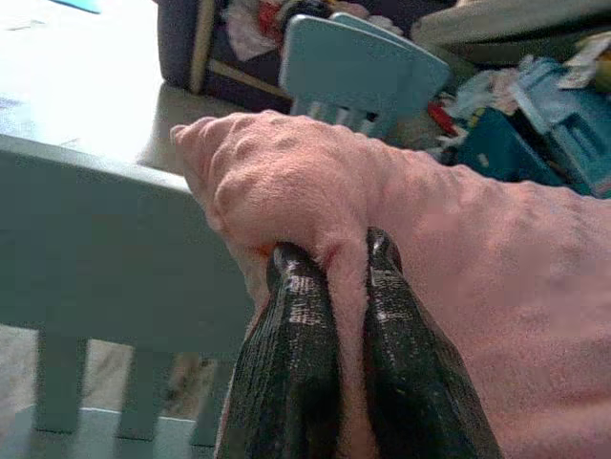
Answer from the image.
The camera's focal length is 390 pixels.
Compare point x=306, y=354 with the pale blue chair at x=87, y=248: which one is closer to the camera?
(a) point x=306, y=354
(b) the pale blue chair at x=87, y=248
(a) point x=306, y=354

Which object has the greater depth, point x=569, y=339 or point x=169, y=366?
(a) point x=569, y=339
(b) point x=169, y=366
(b) point x=169, y=366

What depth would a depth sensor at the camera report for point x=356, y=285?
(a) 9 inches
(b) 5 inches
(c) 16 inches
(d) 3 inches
(d) 3 inches

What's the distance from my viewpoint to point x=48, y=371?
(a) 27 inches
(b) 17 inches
(b) 17 inches

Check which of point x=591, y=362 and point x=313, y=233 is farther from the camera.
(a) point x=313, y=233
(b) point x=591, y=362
(b) point x=591, y=362

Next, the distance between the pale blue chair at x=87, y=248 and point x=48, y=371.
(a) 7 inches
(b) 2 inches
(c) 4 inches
(a) 7 inches

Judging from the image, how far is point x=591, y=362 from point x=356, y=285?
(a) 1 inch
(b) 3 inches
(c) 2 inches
(b) 3 inches

